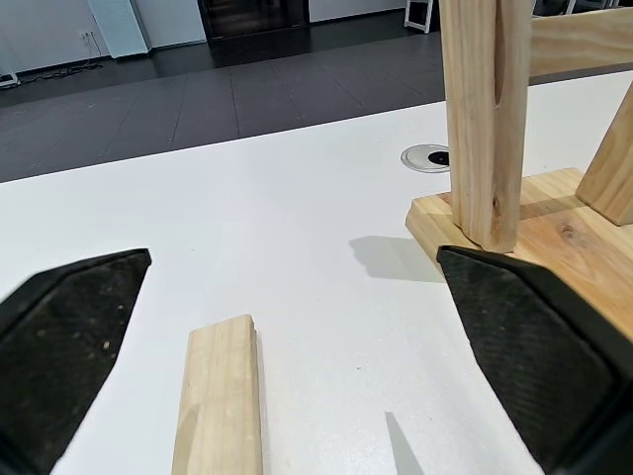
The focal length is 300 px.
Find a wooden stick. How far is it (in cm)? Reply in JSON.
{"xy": [219, 437], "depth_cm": 13.6}
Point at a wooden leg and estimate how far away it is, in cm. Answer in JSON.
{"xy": [605, 188], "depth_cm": 21.3}
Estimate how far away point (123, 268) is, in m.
0.09
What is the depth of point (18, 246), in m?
0.30
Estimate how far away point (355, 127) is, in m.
0.43
